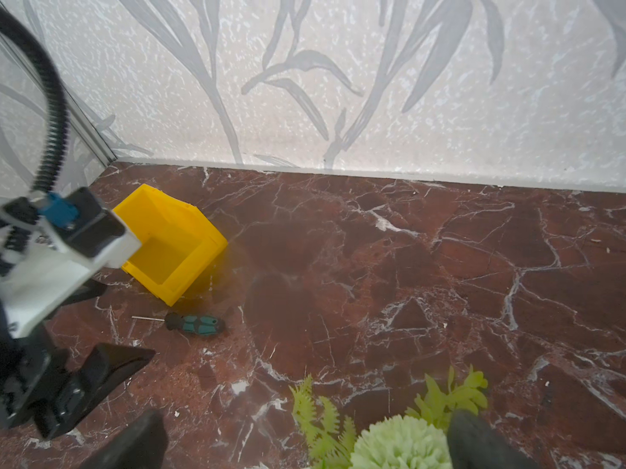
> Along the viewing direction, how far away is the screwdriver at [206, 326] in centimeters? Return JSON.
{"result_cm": 37.7}
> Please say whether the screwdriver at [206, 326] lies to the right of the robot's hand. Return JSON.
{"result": false}
